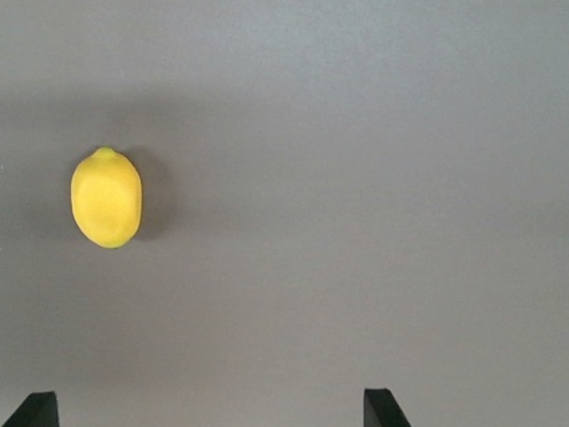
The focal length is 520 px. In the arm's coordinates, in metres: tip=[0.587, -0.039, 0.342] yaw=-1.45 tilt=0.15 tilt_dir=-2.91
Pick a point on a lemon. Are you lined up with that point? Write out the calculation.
Lemon: pixel (106, 182)
Spot straight below the gripper: (224, 180)
Offset right in the image ≈ -0.098 m
Offset up in the image ≈ 0.012 m
Image right, in the arm's axes = (cos(yaw), sin(yaw)) = (cos(-1.45), sin(-1.45)) = (0.121, -0.993)
Image up, in the arm's axes = (-sin(yaw), cos(yaw)) = (0.993, 0.121)
Move = offset right × image right + offset up × image up = -0.098 × (0.121, -0.993) + 0.012 × (0.993, 0.121) = (0.000, 0.099) m
Goal = tip + move = (0.587, -0.039) + (0.000, 0.099) = (0.587, 0.060) m
Distance to move = √(0.000² + 0.099²) = 0.099 m
Lined up (within 0.02 m)? 0.099 ≥ 0.02, so no
